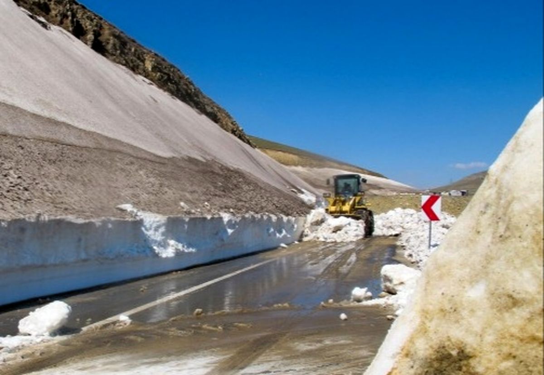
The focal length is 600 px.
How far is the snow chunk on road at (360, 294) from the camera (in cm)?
1109.4
